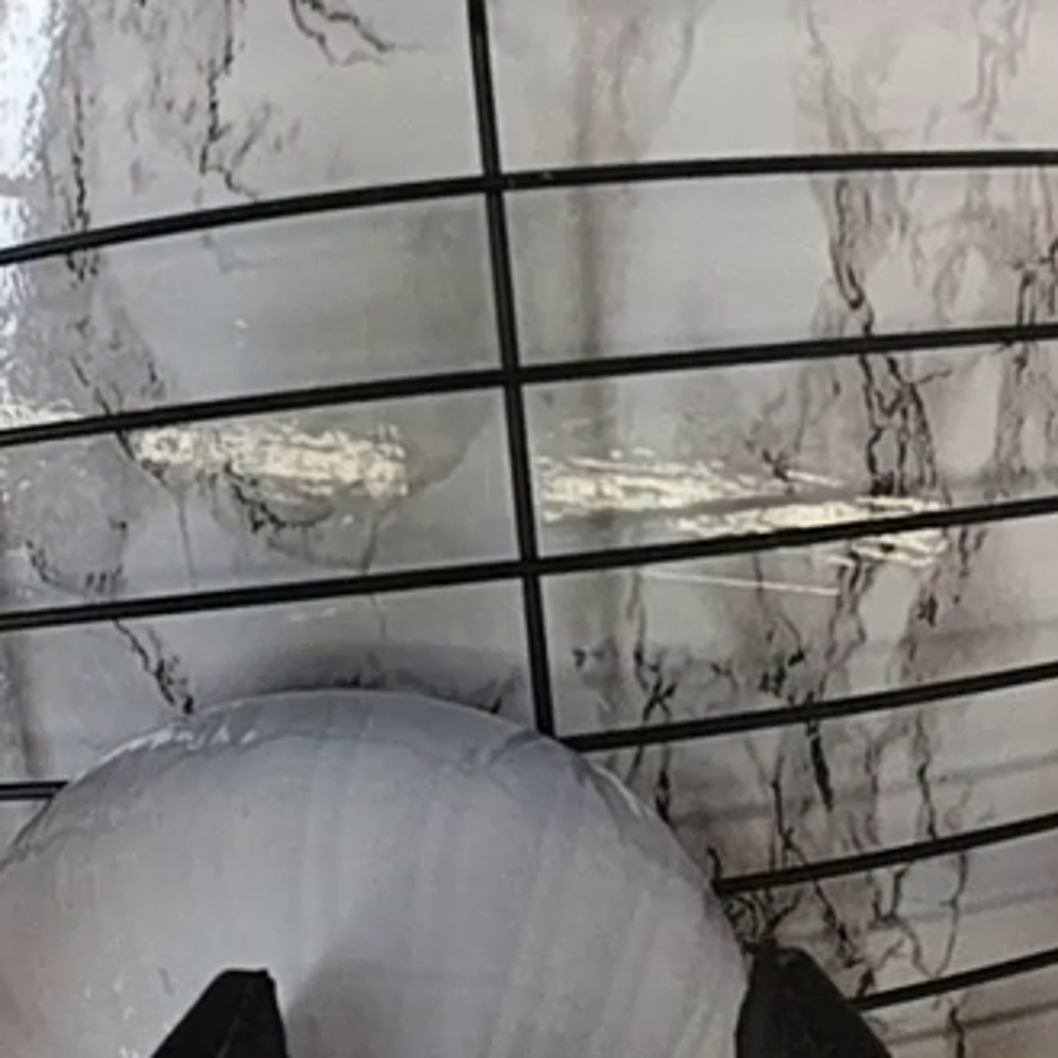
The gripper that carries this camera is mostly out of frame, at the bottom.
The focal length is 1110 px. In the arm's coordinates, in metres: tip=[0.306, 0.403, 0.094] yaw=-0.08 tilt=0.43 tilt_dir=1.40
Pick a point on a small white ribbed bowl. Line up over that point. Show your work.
Small white ribbed bowl: pixel (503, 963)
Going straight down, the gripper lands at: (510, 986)
Gap right in the picture ≈ -0.001 m
Gap up in the picture ≈ 0.001 m
Picture right, in the arm's axes = (cos(yaw), sin(yaw)) = (cos(-0.08), sin(-0.08)) = (0.997, -0.080)
Picture up, in the arm's axes = (-sin(yaw), cos(yaw)) = (0.080, 0.997)
Move = gap right × picture right + gap up × picture up = -0.001 × (0.997, -0.080) + 0.001 × (0.080, 0.997) = (-0.001, 0.001) m
Goal = tip + move = (0.306, 0.403) + (-0.001, 0.001) = (0.305, 0.404) m
Distance to move = √((-0.001)² + 0.001²) = 0.001 m
Lined up already (within 0.02 m)? 0.001 < 0.02, so yes
